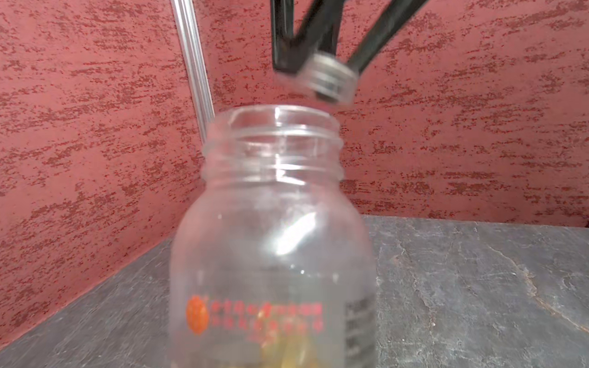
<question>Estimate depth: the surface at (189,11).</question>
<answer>0.690 metres</answer>
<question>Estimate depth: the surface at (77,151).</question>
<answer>0.487 metres</answer>
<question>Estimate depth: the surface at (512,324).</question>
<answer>0.327 metres</answer>
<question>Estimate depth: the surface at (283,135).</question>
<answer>0.065 metres</answer>
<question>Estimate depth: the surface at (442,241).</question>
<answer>0.492 metres</answer>
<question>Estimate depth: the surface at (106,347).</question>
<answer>0.351 metres</answer>
